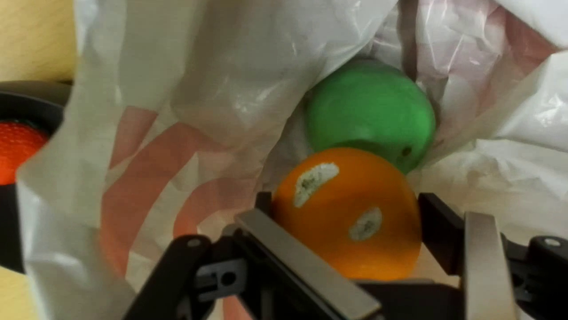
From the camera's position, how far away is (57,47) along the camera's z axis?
0.23m

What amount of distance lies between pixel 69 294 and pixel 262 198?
79 mm

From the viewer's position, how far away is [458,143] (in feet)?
0.72

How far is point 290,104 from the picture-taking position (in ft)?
0.69

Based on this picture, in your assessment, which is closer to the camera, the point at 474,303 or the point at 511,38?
the point at 474,303

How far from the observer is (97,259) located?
0.355ft

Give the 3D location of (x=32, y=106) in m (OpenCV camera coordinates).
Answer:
(-0.189, -0.042, 0.244)

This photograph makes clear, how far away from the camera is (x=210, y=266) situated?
10.8cm

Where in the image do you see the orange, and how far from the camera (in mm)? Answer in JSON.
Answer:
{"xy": [343, 211], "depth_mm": 137}

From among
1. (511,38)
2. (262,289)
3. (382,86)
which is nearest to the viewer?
(262,289)

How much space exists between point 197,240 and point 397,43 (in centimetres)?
19.1

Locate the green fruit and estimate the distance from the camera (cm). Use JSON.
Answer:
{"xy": [368, 111], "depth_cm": 18.3}

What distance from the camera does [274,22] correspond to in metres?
0.19

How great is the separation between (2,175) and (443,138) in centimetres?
32.0

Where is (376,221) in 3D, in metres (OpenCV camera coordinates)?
(0.038, 0.025, 0.138)

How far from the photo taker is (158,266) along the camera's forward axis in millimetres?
97

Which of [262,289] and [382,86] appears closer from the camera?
[262,289]

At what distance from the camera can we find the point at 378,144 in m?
0.18

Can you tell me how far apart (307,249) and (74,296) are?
7.4 centimetres
